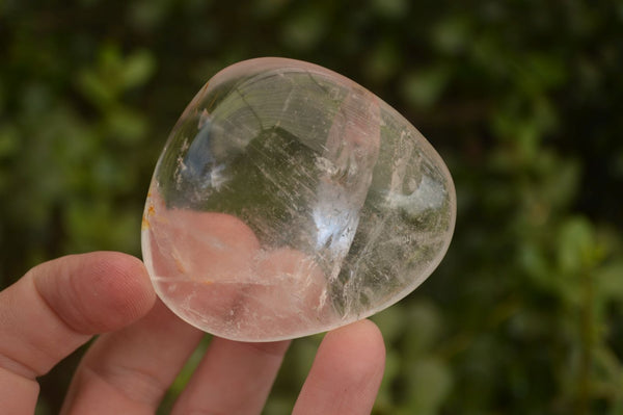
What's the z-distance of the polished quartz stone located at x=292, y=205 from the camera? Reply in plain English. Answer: 22.2 centimetres from the camera.
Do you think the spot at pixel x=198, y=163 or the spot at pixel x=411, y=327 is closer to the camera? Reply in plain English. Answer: The spot at pixel x=198, y=163 is nearer the lens.
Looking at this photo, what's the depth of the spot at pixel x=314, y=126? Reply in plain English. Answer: Maybe 22.5 centimetres.
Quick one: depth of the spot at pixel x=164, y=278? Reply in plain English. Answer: Its depth is about 22.4 centimetres.
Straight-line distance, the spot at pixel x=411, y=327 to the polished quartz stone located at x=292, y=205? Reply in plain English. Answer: It comes to 7.9 centimetres.
